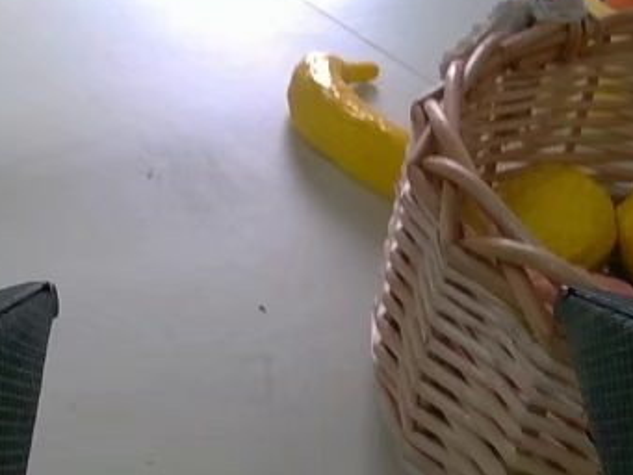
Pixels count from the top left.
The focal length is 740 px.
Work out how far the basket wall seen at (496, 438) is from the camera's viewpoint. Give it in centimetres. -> 19.1 cm
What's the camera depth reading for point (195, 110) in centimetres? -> 41.2 cm
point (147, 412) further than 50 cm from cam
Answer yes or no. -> no
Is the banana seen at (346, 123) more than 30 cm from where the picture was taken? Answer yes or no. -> yes
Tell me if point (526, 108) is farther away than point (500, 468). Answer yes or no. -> yes
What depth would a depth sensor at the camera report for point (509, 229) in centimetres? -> 17.1 cm
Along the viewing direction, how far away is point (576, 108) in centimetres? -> 29.5 cm
